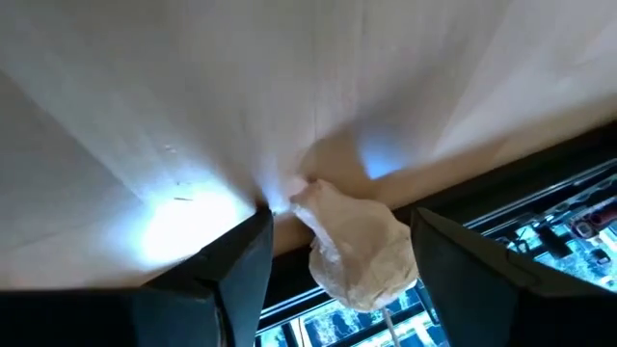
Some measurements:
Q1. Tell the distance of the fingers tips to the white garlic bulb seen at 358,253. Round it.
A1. 1cm

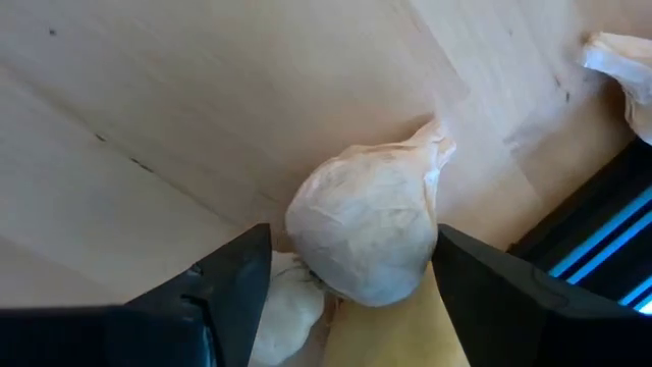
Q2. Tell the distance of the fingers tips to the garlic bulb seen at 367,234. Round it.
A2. 2cm

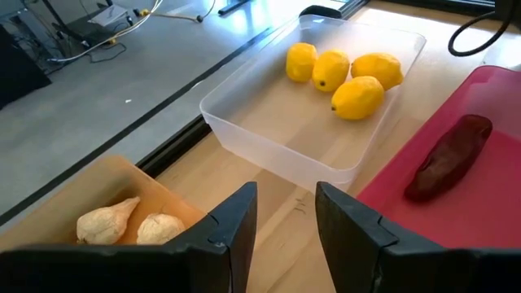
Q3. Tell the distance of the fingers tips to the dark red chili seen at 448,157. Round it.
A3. 23cm

